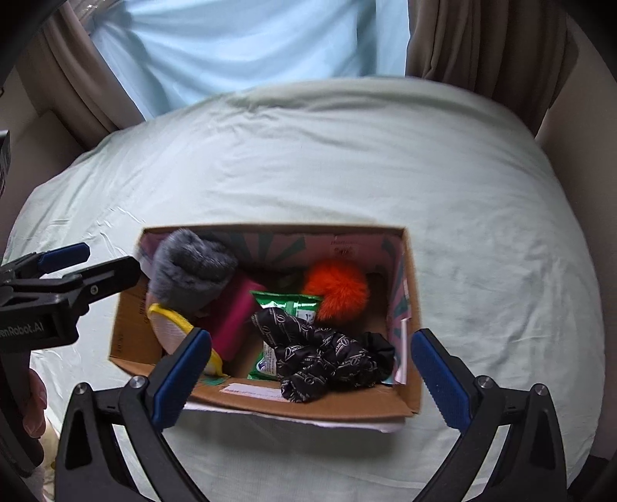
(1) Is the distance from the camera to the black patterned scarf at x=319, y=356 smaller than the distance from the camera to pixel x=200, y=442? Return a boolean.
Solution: True
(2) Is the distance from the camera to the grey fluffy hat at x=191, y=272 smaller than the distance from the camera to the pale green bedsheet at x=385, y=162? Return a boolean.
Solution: True
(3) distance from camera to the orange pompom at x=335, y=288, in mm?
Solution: The orange pompom at x=335, y=288 sits about 228 mm away.
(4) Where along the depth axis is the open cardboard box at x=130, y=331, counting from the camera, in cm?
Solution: I'd estimate 22.0 cm.
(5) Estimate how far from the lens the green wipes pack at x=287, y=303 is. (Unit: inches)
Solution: Estimated at 9.4 in.
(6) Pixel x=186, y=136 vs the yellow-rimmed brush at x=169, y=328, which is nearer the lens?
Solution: The yellow-rimmed brush at x=169, y=328 is closer.
